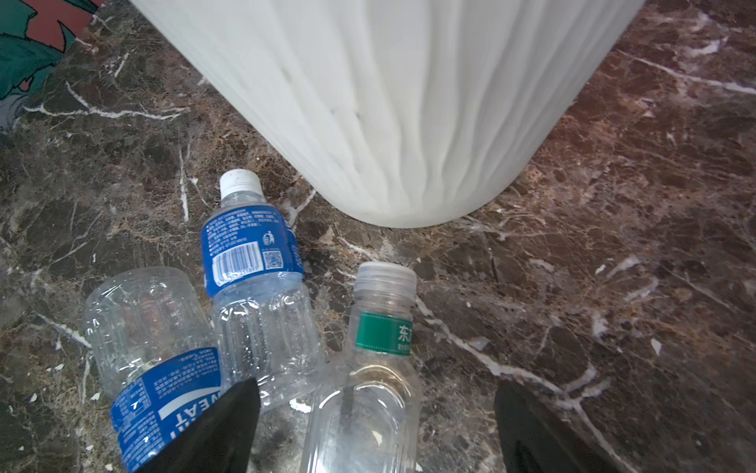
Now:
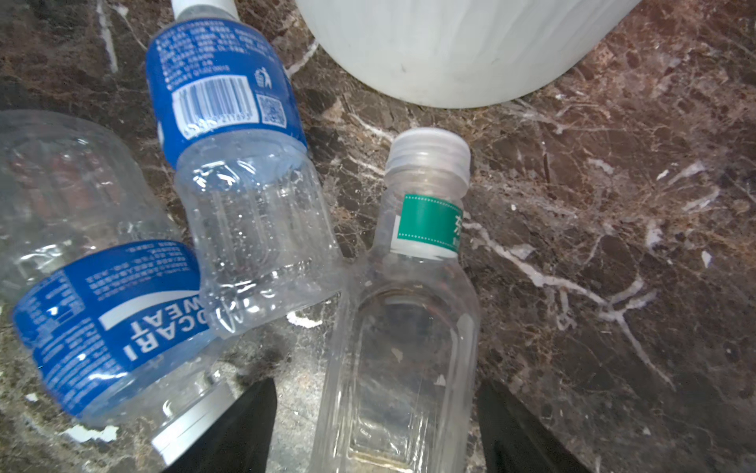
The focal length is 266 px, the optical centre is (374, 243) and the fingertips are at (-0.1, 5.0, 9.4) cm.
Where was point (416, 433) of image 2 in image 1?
out of view
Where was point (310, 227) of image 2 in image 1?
[297, 338]
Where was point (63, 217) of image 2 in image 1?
[145, 340]
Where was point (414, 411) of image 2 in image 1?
out of view
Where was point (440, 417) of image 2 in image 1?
out of view
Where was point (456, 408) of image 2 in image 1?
out of view
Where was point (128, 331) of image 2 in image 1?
[174, 420]
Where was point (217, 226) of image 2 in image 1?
[233, 345]
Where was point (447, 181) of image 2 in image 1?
[395, 300]
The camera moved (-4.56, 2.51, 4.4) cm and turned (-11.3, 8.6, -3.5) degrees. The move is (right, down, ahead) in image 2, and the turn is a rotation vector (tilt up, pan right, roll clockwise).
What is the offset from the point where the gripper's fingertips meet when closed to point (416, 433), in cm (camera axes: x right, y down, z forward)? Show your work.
In image 1: out of view, so can't triangulate
Estimated depth ≈ 9.7 cm
Right of the camera ≈ 1.5 cm
Down from the camera ≈ 6.5 cm
From the fingertips = (right, down, depth) − fingertips = (1.5, 6.5, 9.7) − (-0.1, 5.0, 9.4) = (1.6, 1.5, 0.3) cm
Would the fingertips close on that exact spot? maybe
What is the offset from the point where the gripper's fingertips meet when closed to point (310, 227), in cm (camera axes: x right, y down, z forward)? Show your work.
In image 1: (297, 338)
Lens distortion: small
With the camera's turn undone = (297, 338) rotated by (11.3, -8.6, 3.5) degrees = (252, 280)
Shift in x = 252 − 310 = -58 px
Pixels from centre = 252 − 374 = -122 px
Depth = (focal length × move right − pixels from centre × move ahead) / shift = (266 × (-4.56) − (-122) × 4.4) / (-58) = (-1212.96 − (-536.8)) / (-58) = -676.16 / (-58) = 11.7 cm
Right of the camera = (x − centre x) × depth / focal length = (310 − 374) × 11.7 / 266 = -2.8 cm
Down from the camera = (y − centre y) × depth / focal length = (227 − 243) × 11.7 / 266 = -0.7 cm
From the fingertips = (right, down, depth) − fingertips = (-2.8, -0.7, 11.7) − (-0.1, 5.0, 9.4) = (-2.7, -5.7, 2.3) cm
Would the fingertips close on that exact spot? no
